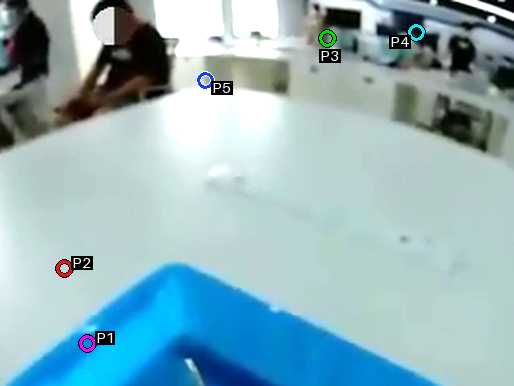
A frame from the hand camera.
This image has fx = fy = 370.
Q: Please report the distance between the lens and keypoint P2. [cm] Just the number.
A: 27
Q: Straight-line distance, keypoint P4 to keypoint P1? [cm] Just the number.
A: 516
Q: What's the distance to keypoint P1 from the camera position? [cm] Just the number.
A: 16
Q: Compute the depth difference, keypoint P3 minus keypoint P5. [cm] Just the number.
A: 147
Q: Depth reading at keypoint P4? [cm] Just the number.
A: 421
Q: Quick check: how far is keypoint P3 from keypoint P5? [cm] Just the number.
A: 220
